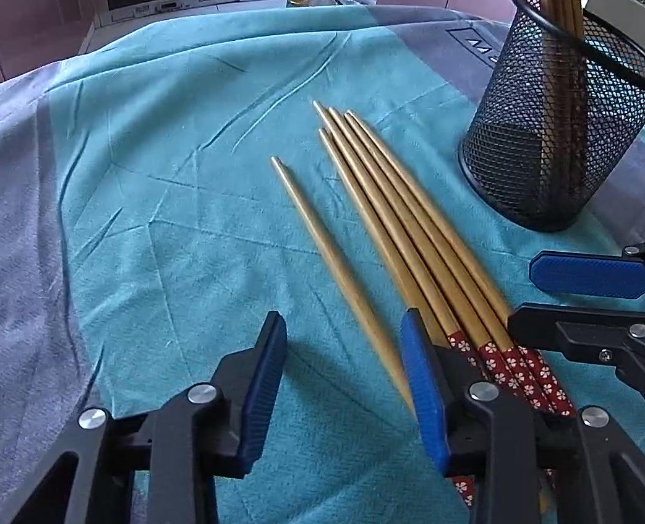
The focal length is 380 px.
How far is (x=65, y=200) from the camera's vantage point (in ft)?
0.49

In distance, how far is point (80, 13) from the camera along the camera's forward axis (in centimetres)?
141.1

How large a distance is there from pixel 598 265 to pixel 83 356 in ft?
0.68

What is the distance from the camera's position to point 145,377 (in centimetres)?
11.7

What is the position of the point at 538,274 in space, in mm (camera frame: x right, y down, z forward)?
(95, 8, 149)

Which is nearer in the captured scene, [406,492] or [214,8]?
[406,492]

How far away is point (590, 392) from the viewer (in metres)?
0.13

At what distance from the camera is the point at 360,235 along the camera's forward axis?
0.16 metres

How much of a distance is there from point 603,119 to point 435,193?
0.09m

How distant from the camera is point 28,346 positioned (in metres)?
0.11

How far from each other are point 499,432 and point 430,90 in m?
0.22

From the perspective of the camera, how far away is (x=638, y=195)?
0.20 metres

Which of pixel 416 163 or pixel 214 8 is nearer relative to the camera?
pixel 416 163

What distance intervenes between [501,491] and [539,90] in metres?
0.15

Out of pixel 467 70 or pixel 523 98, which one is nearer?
pixel 523 98

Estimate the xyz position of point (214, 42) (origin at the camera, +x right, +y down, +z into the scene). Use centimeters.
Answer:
(-7.6, -14.5, 21.9)

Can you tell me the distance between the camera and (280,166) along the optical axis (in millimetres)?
173
